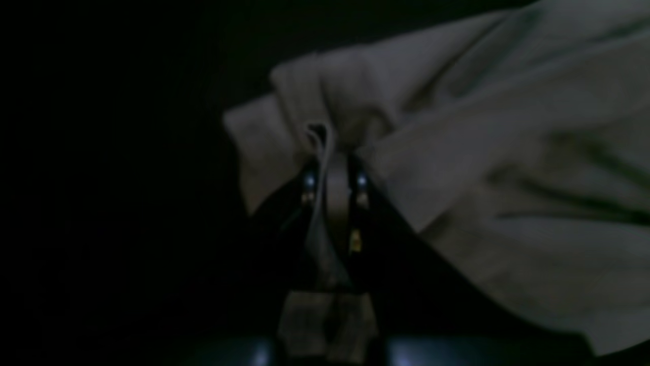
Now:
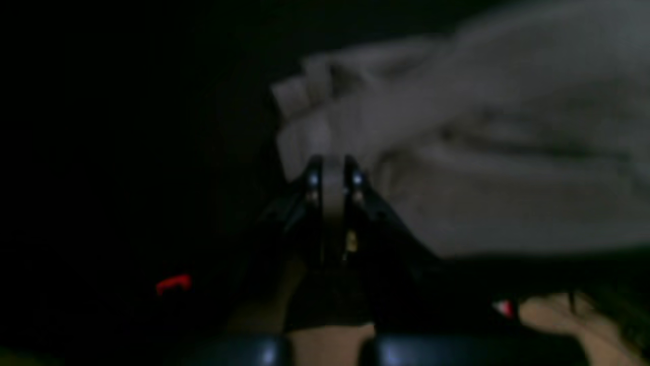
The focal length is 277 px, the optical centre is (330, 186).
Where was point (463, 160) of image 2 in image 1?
[517, 226]
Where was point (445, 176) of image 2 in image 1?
[488, 249]
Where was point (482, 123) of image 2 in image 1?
[546, 170]
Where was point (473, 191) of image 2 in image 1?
[525, 270]
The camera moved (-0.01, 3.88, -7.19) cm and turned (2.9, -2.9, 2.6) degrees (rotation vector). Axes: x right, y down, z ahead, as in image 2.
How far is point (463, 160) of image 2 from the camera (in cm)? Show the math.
In image 1: (517, 226)
Lens distortion: small
With the camera's turn undone = (517, 226) rotated by (-2.9, 2.9, -2.6) degrees = (542, 233)
Shift in x = 542 - 463 = 79 px
Pixels from centre = 542 - 330 = 212 px
Depth = (focal length · move right - pixels from centre · move ahead) / shift = (277 · (-0.01) - 212 · (-7.19)) / 79 = (-2.77 - (-1524.28)) / 79 = 1521.51 / 79 = 19.3 cm
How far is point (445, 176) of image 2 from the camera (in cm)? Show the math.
In image 1: (488, 249)
Lens distortion: small
With the camera's turn undone = (488, 249) rotated by (-2.9, 2.9, -2.6) degrees = (512, 258)
Shift in y = 258 - 176 = 82 px
Pixels from centre = 258 - 186 = 72 px
Depth = (focal length · move down - pixels from centre · move ahead) / shift = (277 · 3.88 - 72 · (-7.19)) / 82 = (1074.76 - (-517.68)) / 82 = 1592.44 / 82 = 19.4 cm
